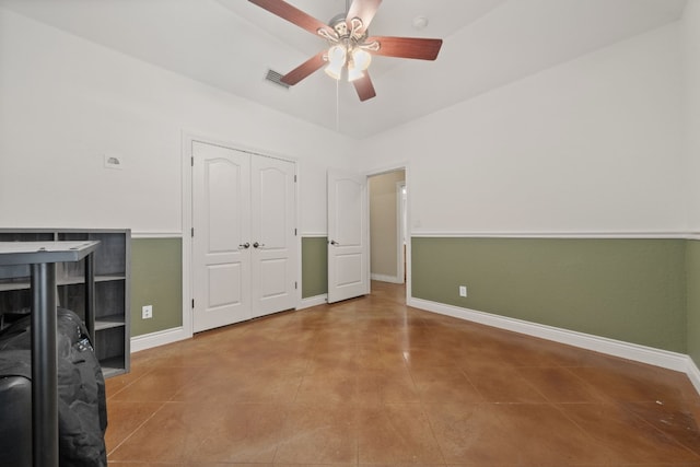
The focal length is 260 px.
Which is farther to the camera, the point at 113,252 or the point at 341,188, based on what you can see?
the point at 341,188

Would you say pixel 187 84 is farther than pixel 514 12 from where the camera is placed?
Yes

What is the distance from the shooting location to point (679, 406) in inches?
60.4

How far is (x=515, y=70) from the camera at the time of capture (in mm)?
2623

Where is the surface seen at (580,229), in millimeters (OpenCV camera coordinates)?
(2064, -39, 2355)

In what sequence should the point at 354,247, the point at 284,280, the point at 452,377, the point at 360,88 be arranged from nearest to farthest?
the point at 452,377, the point at 360,88, the point at 284,280, the point at 354,247

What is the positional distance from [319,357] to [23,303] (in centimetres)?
210

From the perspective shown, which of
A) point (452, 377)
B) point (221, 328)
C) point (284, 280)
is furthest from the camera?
point (284, 280)

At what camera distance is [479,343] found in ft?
7.99

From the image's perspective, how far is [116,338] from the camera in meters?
2.14

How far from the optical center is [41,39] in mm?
1967

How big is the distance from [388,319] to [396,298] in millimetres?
1079

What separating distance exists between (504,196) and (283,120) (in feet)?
9.28

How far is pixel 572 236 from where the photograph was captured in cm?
239

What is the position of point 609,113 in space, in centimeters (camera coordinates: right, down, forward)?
(217, -100, 219)

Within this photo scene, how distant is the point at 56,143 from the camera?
2.02m

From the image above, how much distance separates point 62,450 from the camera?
615 millimetres

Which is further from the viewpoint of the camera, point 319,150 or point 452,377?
point 319,150

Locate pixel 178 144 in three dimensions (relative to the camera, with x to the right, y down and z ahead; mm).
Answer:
(-1696, -878, 2604)

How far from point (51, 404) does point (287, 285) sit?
2947mm

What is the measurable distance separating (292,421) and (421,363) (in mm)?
1081

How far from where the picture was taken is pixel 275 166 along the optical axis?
337 cm

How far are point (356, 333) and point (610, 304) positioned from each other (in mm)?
2234
